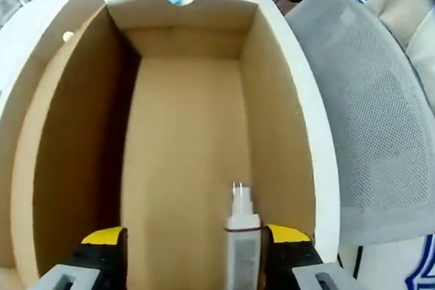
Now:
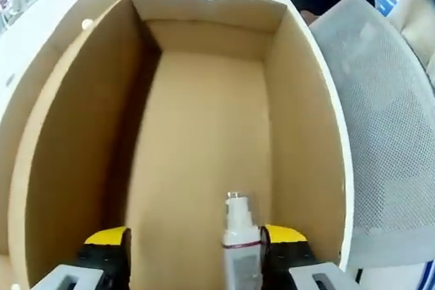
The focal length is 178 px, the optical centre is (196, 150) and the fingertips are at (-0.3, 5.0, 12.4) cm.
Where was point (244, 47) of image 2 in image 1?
[220, 48]
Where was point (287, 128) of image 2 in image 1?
[262, 123]
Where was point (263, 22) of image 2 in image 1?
[236, 22]
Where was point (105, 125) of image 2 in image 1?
[95, 132]
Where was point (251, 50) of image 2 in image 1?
[226, 49]
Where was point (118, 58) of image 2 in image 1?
[101, 69]
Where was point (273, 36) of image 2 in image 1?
[246, 35]
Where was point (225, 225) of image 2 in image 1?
[229, 212]
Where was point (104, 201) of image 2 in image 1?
[101, 205]
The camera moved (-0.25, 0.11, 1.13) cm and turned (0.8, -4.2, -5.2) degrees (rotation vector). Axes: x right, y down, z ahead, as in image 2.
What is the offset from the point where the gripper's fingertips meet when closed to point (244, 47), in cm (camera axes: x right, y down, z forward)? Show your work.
Match in image 1: (220, 48)
Lens distortion: too large to triangulate
Estimated depth ≈ 17.4 cm
Right of the camera ≈ 5.6 cm
Down from the camera ≈ -11.7 cm
Offset = (right, down, depth) − fingertips = (5.6, -11.7, 17.4) − (-0.3, 5.0, 12.4) = (5.9, -16.7, 5.0) cm
Between the fingers? no
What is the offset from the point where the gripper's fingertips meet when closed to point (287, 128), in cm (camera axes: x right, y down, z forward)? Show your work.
Match in image 1: (262, 123)
Lens distortion: too large to triangulate
Estimated depth ≈ 13.1 cm
Right of the camera ≈ 7.4 cm
Down from the camera ≈ -1.8 cm
Offset = (right, down, depth) − fingertips = (7.4, -1.8, 13.1) − (-0.3, 5.0, 12.4) = (7.7, -6.8, 0.7) cm
Between the fingers? no
